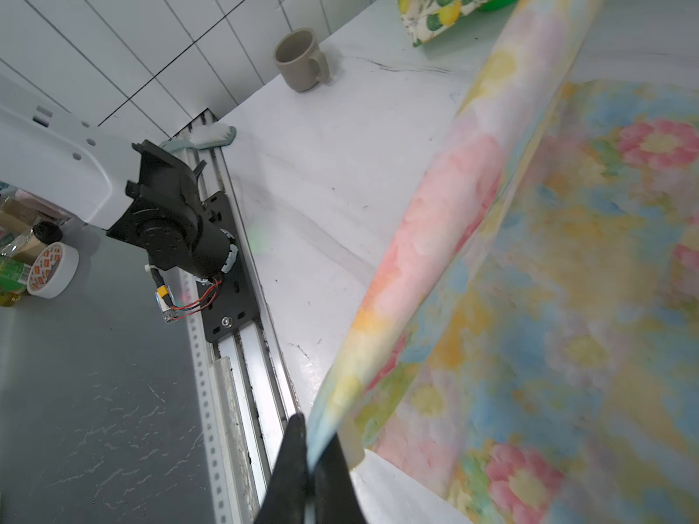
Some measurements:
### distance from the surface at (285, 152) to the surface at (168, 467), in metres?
approximately 0.381 m

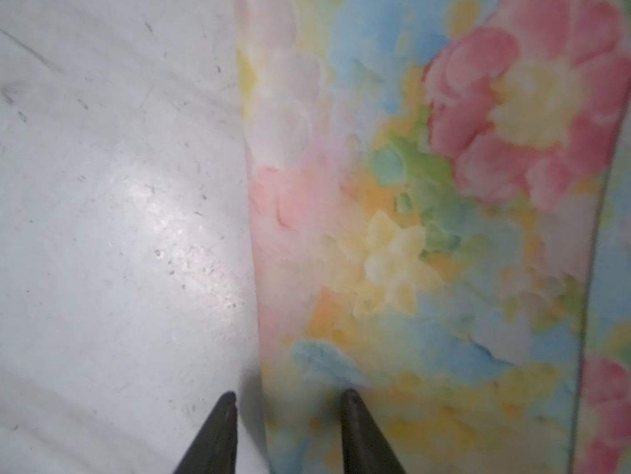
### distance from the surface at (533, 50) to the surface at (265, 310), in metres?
approximately 0.095 m

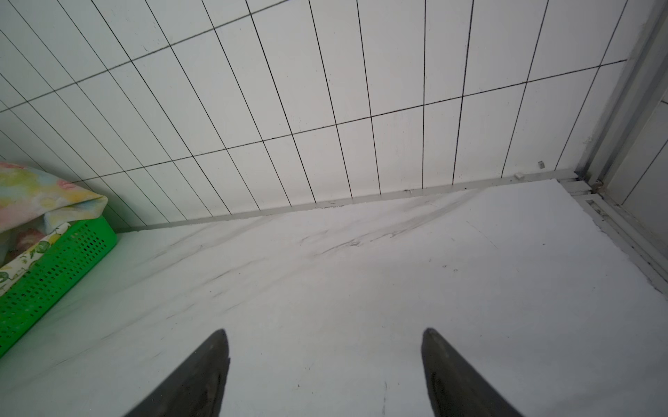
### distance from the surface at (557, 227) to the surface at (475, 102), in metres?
approximately 0.190 m

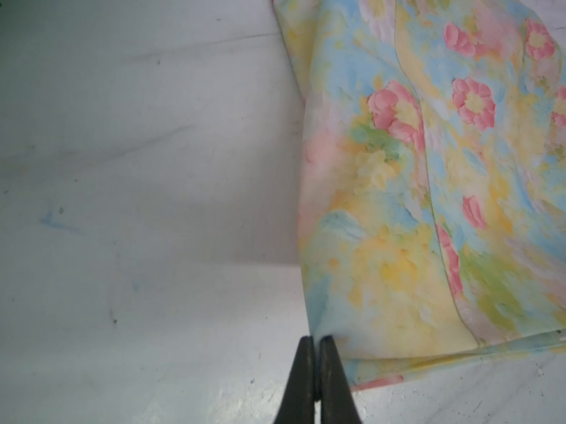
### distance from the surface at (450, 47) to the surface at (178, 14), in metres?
approximately 0.210 m

